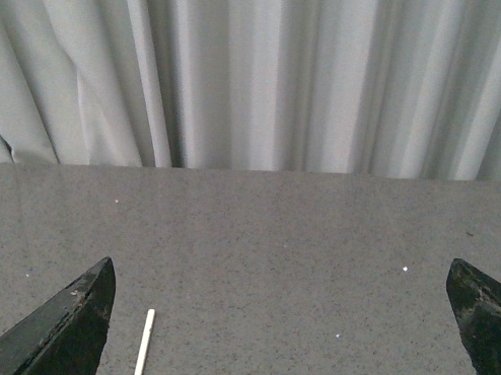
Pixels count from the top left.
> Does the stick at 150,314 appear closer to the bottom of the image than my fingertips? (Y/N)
Y
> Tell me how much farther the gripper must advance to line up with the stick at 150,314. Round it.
9 inches
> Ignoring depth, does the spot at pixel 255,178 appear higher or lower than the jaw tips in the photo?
higher
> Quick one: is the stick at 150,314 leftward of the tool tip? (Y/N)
Y
